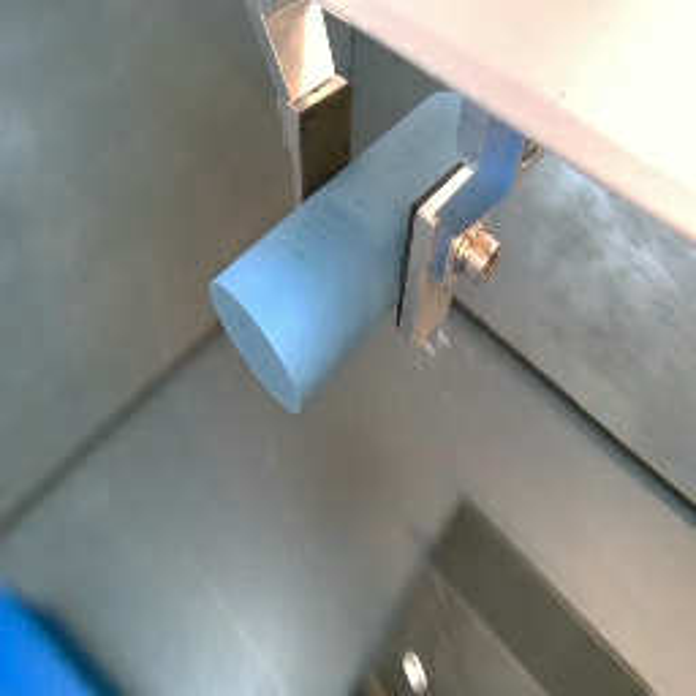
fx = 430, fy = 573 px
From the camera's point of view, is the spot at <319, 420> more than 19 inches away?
Nope.
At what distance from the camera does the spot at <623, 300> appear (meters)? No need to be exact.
Depth: 0.31 meters.
